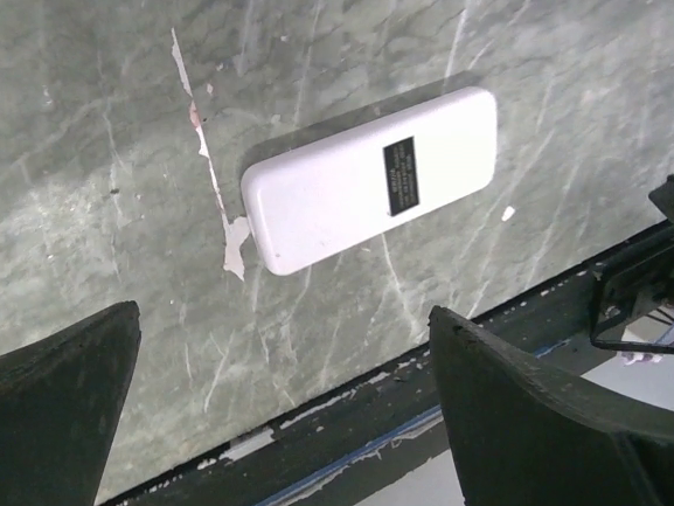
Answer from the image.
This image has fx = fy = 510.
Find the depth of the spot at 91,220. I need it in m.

About 0.196 meters

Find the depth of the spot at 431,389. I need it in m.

About 0.367 meters

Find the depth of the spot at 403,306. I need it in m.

About 0.312 meters

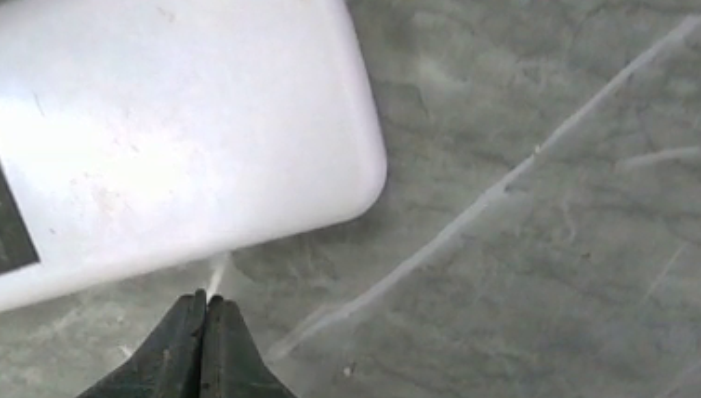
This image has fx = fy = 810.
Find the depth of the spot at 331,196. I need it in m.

About 0.138 meters

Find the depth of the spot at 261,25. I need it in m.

About 0.130 meters

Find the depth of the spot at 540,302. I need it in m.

About 0.163 meters

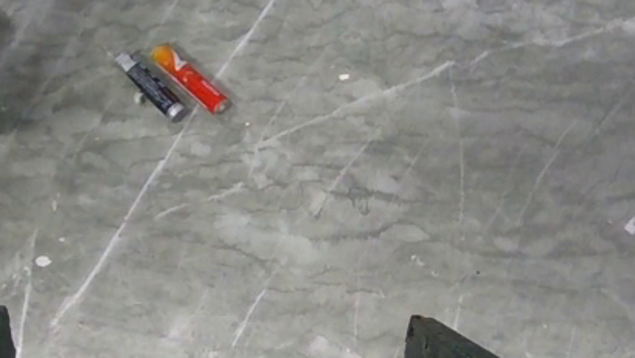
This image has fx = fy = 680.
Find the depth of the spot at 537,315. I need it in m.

About 0.292 meters

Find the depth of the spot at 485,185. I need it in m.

About 0.300 meters

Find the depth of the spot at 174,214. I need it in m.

About 0.316 meters

